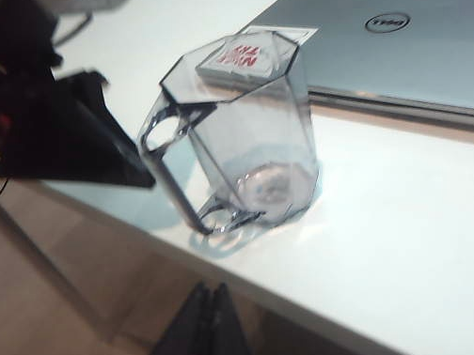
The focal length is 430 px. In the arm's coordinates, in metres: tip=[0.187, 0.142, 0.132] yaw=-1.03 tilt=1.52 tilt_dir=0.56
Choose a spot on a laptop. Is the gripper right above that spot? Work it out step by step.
Laptop: at (435, 41)
Where the gripper would land: below the image
Gap right in the image ≈ 0.136 m
Gap up in the image ≈ 0.280 m
Image right, in the arm's axes = (cos(yaw), sin(yaw)) = (cos(-1.03), sin(-1.03)) = (0.515, -0.857)
Image up, in the arm's axes = (-sin(yaw), cos(yaw)) = (0.857, 0.515)
Move = gap right * image right + gap up * image up = 0.136 * (0.515, -0.857) + 0.280 * (0.857, 0.515) = (0.310, 0.028) m
Goal = tip + move = (0.187, 0.142) + (0.310, 0.028) = (0.497, 0.170) m
Distance to move = sqrt(0.310^2 + 0.028^2) = 0.311 m
Lined up (within 0.02 m)? 0.311 >= 0.02, so no
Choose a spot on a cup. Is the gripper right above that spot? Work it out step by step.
Cup: at (243, 136)
Where the gripper would land: below the image
Gap right in the image ≈ -0.010 m
Gap up in the image ≈ 0.127 m
Image right, in the arm's axes = (cos(yaw), sin(yaw)) = (cos(-1.03), sin(-1.03)) = (0.515, -0.857)
Image up, in the arm's axes = (-sin(yaw), cos(yaw)) = (0.857, 0.515)
Move = gap right * image right + gap up * image up = -0.010 * (0.515, -0.857) + 0.127 * (0.857, 0.515) = (0.104, 0.074) m
Goal = tip + move = (0.187, 0.142) + (0.104, 0.074) = (0.291, 0.216) m
Distance to move = sqrt(0.104^2 + 0.074^2) = 0.128 m
Lined up (within 0.02 m)? 0.128 >= 0.02, so no
